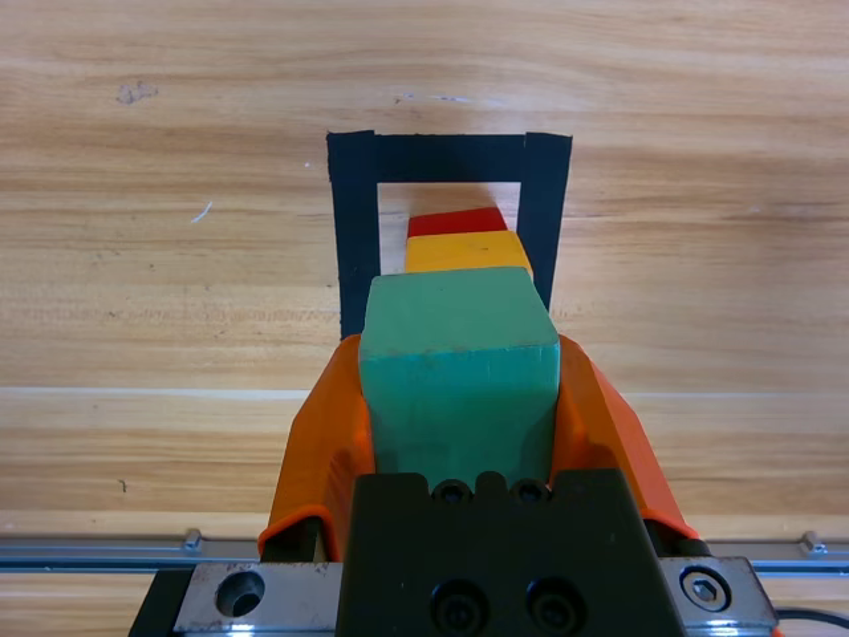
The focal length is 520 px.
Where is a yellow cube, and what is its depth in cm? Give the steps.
Location: (464, 251)
Endpoints: (407, 249), (524, 253)
Span in pixels = √((524 - 407)² + (253 - 249)²) = 117 px
Physical span ≈ 4.1 cm
Distance = focal length × physical span / span in pixels = 520 × 4.1 / 117 = 18.2 cm
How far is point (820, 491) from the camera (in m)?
0.311
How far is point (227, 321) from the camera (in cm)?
25.8
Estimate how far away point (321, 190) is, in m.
0.228
